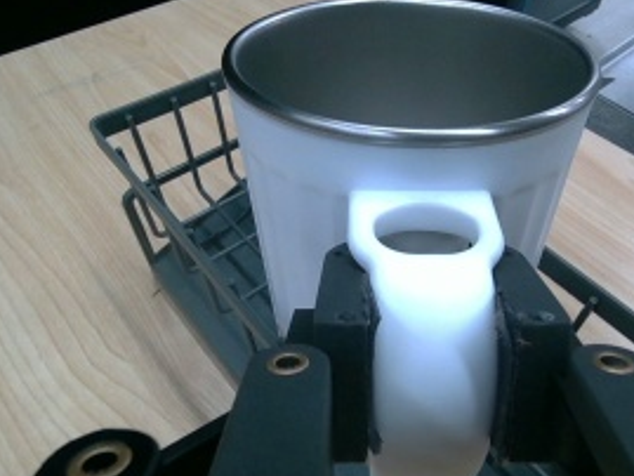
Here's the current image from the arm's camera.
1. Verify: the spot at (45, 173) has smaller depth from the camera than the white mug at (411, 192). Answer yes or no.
No.
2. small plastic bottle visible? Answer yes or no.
No.
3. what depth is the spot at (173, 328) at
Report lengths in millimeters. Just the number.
273
